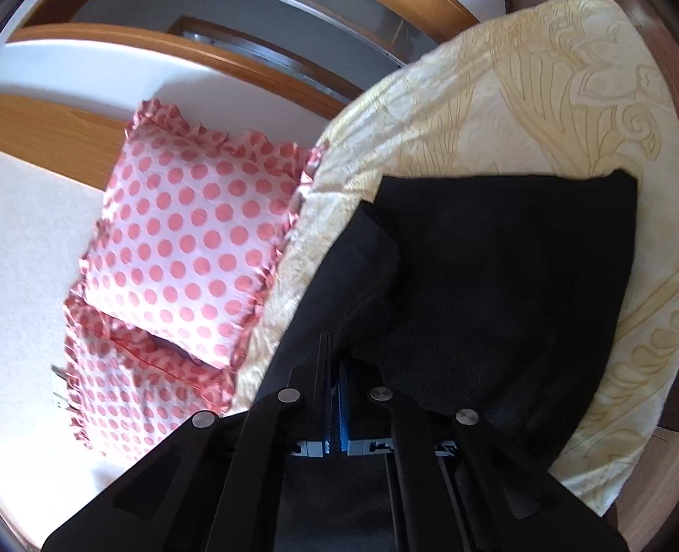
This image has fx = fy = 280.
* **line length the bed @ [536, 114] to point [327, 57] (inches):** 92.0
* **the bed @ [536, 114] z distance from camera (inches):** 3.8
* **depth reading for point [468, 147] (inches):** 5.5
